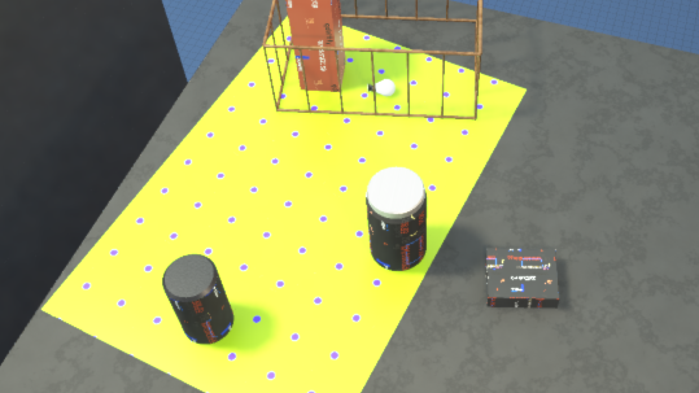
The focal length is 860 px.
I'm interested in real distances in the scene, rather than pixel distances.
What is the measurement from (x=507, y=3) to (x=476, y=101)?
1164mm

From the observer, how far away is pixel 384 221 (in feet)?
3.52

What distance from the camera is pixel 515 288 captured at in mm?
1113

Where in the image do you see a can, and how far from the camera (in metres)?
(199, 298), 1.033 metres

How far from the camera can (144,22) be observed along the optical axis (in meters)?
1.75

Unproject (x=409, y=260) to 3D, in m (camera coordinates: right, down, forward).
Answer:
(0.080, 0.085, 1.145)

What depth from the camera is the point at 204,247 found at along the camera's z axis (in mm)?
1216

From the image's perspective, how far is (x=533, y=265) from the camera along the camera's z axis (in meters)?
1.13

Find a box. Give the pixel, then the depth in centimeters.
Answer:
[521,278], 112.1 centimeters

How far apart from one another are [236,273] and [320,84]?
1.129 ft

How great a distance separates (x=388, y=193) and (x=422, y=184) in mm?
44

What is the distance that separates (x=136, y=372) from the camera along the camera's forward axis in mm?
1115

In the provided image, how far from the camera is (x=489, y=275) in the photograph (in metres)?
1.13

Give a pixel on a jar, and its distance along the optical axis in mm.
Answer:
[397,218], 1065 mm

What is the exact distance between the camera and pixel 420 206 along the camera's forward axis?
1.08 meters

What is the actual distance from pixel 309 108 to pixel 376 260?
296 millimetres

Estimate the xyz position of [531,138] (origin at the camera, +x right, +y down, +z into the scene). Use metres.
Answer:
(0.277, -0.089, 1.288)
